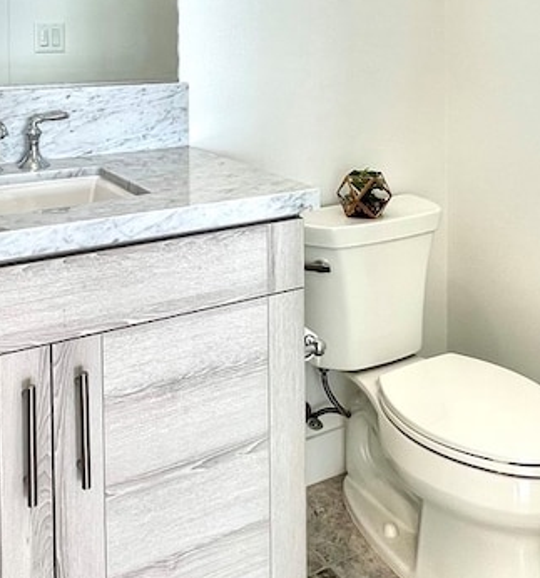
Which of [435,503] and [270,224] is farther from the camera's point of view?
[435,503]

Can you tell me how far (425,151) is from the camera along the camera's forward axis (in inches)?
85.4

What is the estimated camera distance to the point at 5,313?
3.76ft

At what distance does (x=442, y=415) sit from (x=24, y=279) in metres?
0.88

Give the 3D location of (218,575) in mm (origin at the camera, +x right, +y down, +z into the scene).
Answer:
(-82, 463, 1430)

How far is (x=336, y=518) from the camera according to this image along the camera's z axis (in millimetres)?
2067

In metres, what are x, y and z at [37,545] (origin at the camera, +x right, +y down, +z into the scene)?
(-0.33, 0.36, 1.25)

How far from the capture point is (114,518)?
1.30 metres

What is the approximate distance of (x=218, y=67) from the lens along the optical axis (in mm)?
1821

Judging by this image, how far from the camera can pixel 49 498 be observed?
124 cm

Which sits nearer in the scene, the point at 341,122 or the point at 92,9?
the point at 92,9

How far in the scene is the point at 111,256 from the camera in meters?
1.20

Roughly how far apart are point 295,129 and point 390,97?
30 centimetres

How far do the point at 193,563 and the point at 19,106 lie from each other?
91 centimetres

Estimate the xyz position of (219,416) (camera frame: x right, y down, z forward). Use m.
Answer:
(-0.08, 0.20, 1.36)

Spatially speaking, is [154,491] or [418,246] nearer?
[154,491]

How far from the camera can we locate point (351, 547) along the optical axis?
1.96 metres

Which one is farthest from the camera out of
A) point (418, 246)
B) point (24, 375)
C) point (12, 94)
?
point (418, 246)

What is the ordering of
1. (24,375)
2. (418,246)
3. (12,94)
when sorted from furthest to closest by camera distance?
(418,246) → (12,94) → (24,375)

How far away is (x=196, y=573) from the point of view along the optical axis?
141 centimetres

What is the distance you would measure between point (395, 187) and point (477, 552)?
0.91 m

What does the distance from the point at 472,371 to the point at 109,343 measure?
0.90 metres

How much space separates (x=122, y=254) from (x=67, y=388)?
0.67 ft
